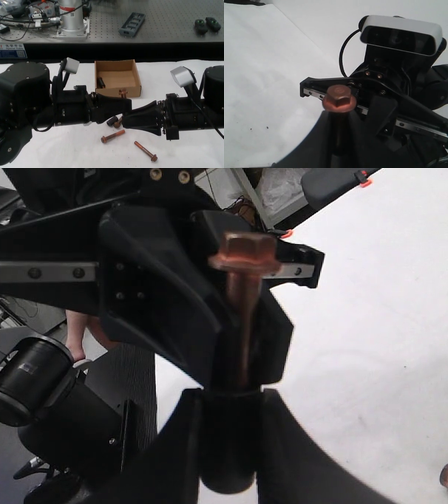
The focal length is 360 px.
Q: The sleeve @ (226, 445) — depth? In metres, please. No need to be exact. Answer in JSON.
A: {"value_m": 0.11}
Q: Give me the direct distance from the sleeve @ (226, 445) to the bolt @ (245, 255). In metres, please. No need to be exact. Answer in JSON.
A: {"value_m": 0.05}
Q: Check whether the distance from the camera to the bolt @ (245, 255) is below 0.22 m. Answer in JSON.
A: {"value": true}
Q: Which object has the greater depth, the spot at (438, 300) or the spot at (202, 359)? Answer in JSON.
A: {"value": "spot at (438, 300)"}
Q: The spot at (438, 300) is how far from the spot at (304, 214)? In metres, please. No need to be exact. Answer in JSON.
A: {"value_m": 1.98}
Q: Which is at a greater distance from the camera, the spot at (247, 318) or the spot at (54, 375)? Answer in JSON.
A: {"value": "spot at (54, 375)"}
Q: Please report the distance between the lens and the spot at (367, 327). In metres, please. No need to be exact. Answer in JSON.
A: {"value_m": 0.38}
